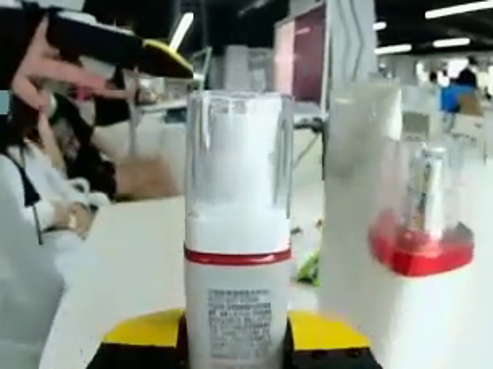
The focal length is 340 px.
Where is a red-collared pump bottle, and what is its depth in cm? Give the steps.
Location: (239, 132)
Edge pixels: (186, 269), (289, 270)
Size in pixels = √((289 − 186)² + (270 − 269)²) = 103 px
True size ≈ 2.7 cm
Depth = focal length × true size / size in pixels = 340 × 2.7 / 103 = 8.9 cm
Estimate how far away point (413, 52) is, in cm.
486.1
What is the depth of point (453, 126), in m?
2.42
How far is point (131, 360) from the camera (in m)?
0.07
